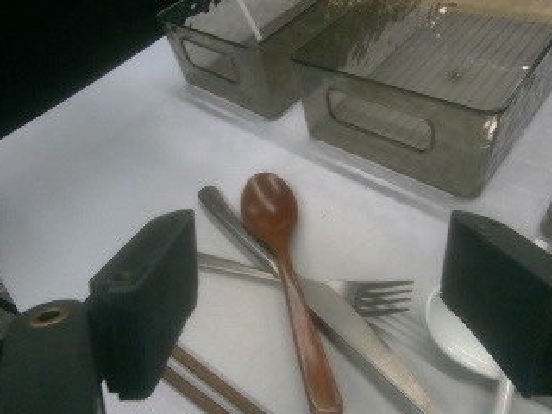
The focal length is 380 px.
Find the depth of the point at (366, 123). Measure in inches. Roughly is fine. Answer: 11 inches.
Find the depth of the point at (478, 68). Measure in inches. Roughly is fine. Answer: 13 inches.
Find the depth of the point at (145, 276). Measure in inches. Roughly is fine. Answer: 3 inches.
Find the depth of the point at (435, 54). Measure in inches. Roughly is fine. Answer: 14 inches.
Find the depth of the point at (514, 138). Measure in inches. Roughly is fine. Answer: 10 inches.
